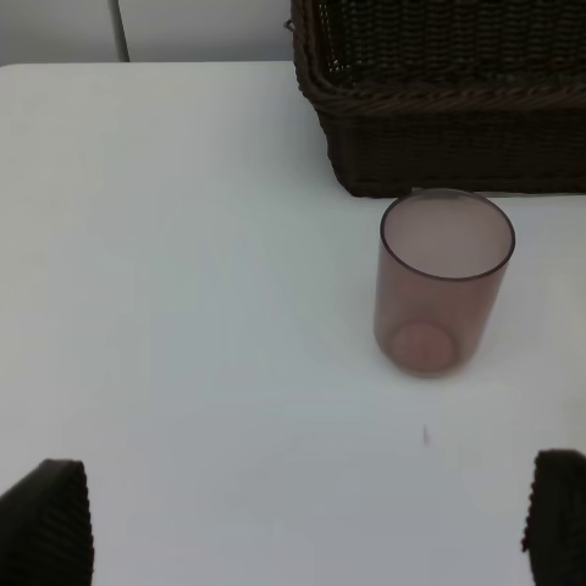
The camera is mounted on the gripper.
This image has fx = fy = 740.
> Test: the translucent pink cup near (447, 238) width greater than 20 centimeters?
Nope.
